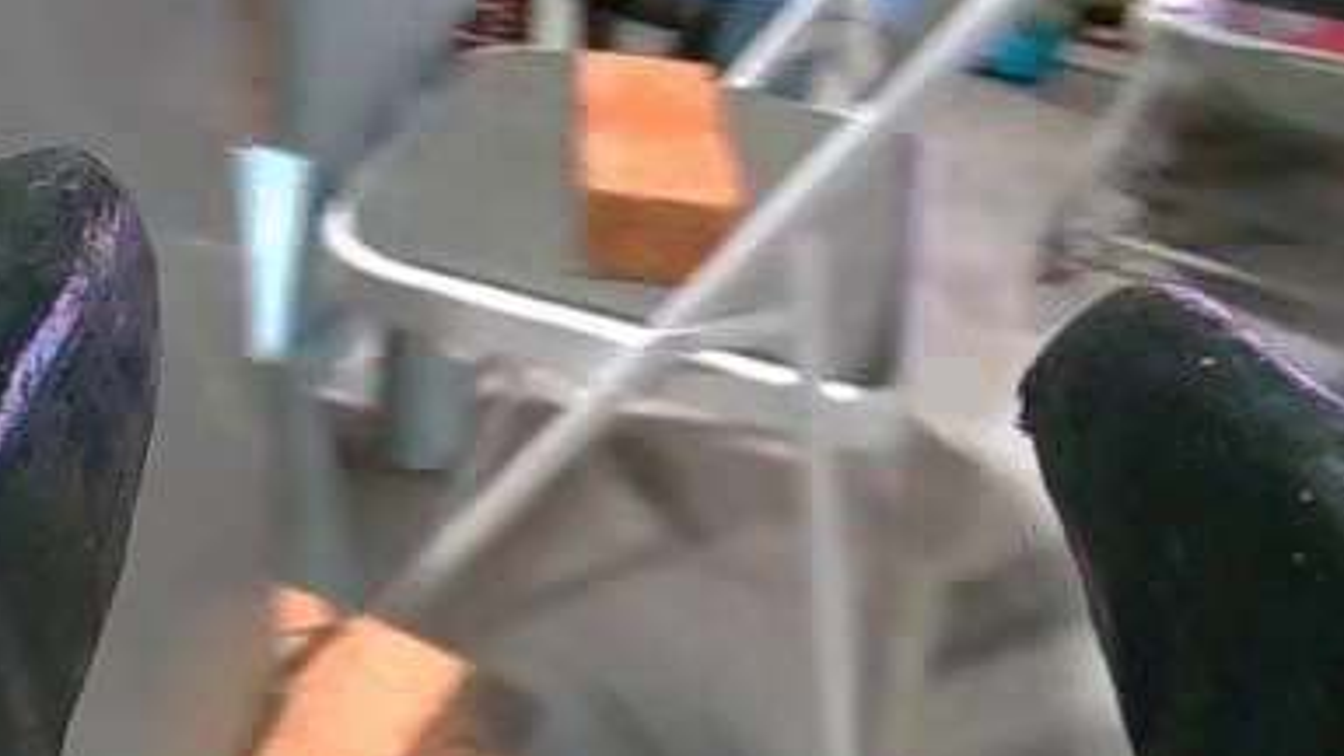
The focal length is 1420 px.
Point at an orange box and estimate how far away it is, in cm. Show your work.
Pixel: (659, 162)
Edges: (579, 168), (740, 168)
Apparent span = 740 - 579 = 161 px
Physical span ≈ 10.0 cm
Depth = focal length · physical span / apparent span = 1420 · 10.0 / 161 = 88.2 cm
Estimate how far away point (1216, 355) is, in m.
0.09
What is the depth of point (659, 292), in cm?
84.3
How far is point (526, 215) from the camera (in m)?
0.90
